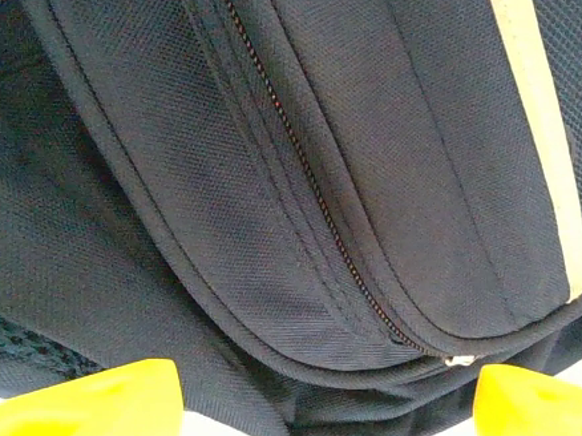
Lining up with the bag at (x=421, y=209) — what's the left/right and up/down move for the gripper (centimeters)? Leave out the unit. Use signs: + is right and up.
[2.3, 1.3]
Forward gap along the tool axis between gripper tips and the bag at (x=421, y=209) (centimeters)? Leave out the unit.
4.9
